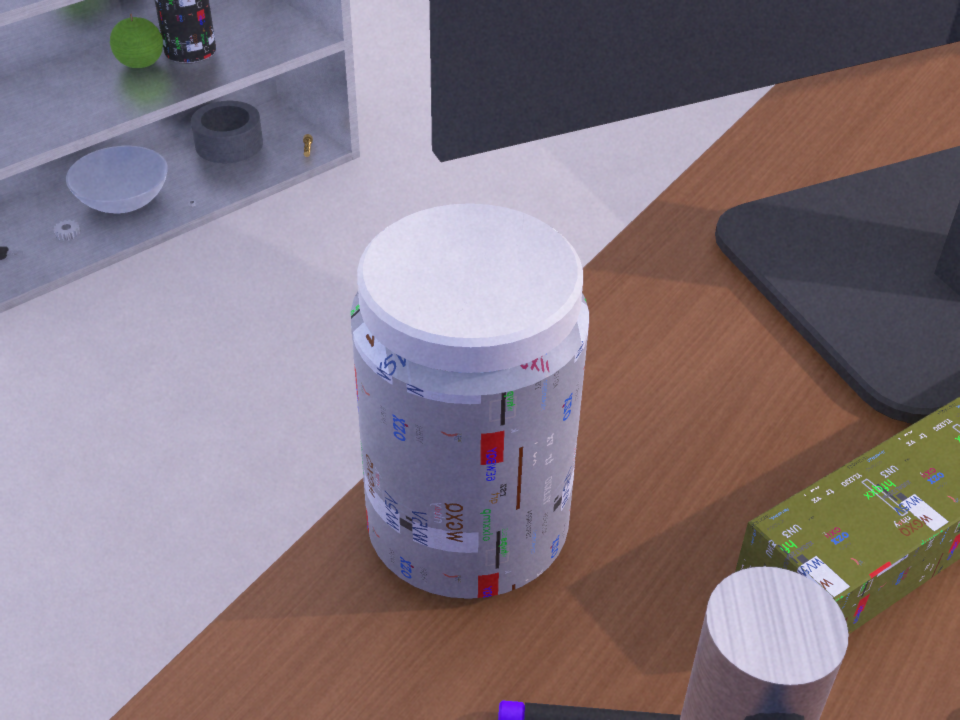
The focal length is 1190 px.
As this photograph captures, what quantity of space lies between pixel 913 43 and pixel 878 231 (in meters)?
0.152

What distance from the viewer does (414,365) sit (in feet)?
1.262

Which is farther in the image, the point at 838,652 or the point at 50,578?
the point at 50,578

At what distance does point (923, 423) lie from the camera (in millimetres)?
485

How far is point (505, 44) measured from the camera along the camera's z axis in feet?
1.337

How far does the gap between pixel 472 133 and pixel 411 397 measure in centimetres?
10.2

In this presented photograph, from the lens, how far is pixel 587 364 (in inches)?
22.10

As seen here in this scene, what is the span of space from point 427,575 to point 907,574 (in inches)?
7.16

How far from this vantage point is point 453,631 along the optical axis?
0.452 meters

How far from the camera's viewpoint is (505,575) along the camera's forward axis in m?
0.450

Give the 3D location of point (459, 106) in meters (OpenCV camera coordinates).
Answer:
(-0.007, -0.089, 0.416)

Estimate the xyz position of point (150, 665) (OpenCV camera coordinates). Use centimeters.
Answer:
(-33.8, 31.3, 122.1)

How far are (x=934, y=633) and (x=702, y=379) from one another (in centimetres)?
15.5

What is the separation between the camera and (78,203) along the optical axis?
1780 millimetres

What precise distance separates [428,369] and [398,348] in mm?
12

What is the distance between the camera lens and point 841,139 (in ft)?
2.320

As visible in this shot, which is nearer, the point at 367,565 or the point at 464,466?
the point at 464,466

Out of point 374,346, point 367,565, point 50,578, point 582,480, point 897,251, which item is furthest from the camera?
point 50,578

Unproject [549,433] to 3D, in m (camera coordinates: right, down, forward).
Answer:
(0.024, 0.025, 0.409)

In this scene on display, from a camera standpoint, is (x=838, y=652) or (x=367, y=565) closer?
(x=838, y=652)

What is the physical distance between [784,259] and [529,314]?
268 mm

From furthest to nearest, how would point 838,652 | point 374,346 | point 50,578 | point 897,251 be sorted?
1. point 50,578
2. point 897,251
3. point 374,346
4. point 838,652

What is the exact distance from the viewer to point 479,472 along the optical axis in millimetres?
407
